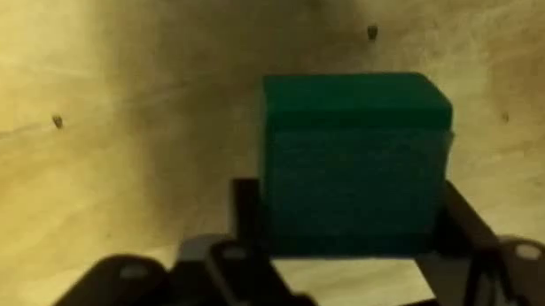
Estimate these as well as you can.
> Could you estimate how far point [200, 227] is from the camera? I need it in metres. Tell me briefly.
From where the picture was taken, point [200, 227] is about 0.310 metres away.
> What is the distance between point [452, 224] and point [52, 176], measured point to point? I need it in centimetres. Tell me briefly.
distance from point [452, 224] to point [52, 176] is roughly 20.9 centimetres
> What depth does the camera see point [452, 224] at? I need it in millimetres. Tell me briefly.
In this image, the depth of point [452, 224] is roughly 149 millimetres.
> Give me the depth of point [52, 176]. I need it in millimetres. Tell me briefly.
In this image, the depth of point [52, 176] is roughly 300 millimetres.
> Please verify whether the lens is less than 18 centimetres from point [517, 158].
No
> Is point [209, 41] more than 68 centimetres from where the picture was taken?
No
